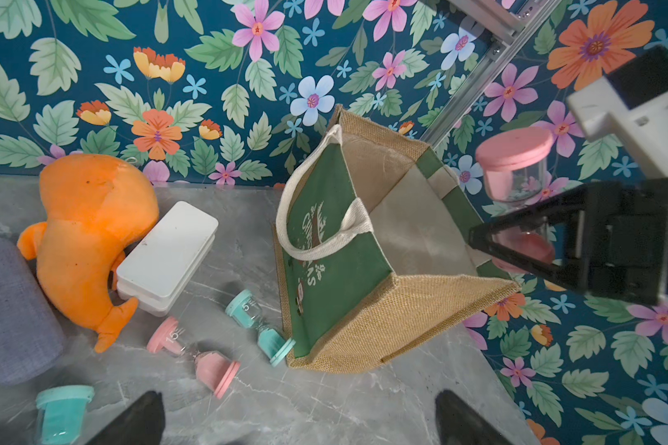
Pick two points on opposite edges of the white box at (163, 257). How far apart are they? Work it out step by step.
True size ≈ 13.6 cm
Edge pixels: (137, 298), (196, 208)
Apparent size = √((196 - 137)² + (298 - 208)²) = 108 px
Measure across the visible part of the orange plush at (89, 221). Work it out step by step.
True size ≈ 18.0 cm
Edge pixels: (67, 316), (105, 155)
Apparent size = √((105 - 67)² + (316 - 155)²) = 165 px
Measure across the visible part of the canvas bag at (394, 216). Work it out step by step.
True size ≈ 30.8 cm
Edge pixels: (278, 279), (457, 182)
Apparent size = √((457 - 278)² + (279 - 182)²) = 204 px
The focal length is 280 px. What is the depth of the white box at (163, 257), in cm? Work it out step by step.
Depth = focal length × true size / apparent size = 280 × 13.6 / 108 = 35.3 cm
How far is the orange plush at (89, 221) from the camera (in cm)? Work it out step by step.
Depth = focal length × true size / apparent size = 280 × 18.0 / 165 = 30.5 cm
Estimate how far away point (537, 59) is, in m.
0.513
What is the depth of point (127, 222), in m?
0.342
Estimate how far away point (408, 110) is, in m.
0.591
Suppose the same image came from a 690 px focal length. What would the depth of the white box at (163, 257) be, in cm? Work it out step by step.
Depth = focal length × true size / apparent size = 690 × 13.6 / 108 = 86.9 cm
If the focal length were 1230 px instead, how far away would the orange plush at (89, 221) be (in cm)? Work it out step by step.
Depth = focal length × true size / apparent size = 1230 × 18.0 / 165 = 134.2 cm
